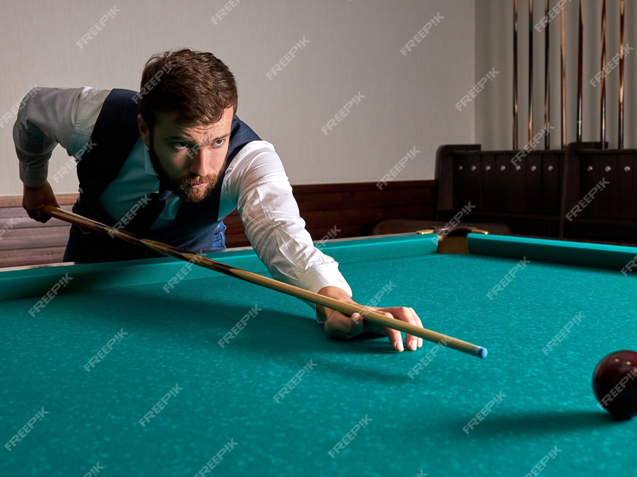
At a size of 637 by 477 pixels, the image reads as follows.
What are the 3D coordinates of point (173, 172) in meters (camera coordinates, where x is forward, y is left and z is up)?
(1.84, 0.38, 0.17)

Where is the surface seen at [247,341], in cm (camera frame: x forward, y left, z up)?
(127, 13, -19)

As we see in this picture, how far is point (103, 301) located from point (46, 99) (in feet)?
3.02

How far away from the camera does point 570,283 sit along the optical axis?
173cm

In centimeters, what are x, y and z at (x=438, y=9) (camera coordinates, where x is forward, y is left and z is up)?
(507, -86, 164)

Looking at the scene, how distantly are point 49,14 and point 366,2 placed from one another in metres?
2.06

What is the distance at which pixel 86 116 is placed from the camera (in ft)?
6.90

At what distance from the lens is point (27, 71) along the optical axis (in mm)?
3569

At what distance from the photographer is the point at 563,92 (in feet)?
14.8

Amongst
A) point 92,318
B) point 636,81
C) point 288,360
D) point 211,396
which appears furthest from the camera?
point 636,81

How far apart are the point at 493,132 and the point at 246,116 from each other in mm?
1944

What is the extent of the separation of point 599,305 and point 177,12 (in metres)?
3.21

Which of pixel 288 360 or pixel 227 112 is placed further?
pixel 227 112

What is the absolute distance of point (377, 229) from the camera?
470 cm

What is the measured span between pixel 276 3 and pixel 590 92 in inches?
81.8

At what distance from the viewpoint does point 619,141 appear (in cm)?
422

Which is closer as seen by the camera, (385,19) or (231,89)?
(231,89)

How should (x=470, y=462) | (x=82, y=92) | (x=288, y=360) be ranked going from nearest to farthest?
(x=470, y=462), (x=288, y=360), (x=82, y=92)

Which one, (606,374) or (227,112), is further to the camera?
(227,112)

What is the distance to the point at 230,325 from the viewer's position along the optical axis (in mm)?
1391

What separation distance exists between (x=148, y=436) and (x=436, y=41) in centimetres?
467

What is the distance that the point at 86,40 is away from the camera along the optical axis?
3734 millimetres

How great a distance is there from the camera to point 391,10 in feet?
15.9
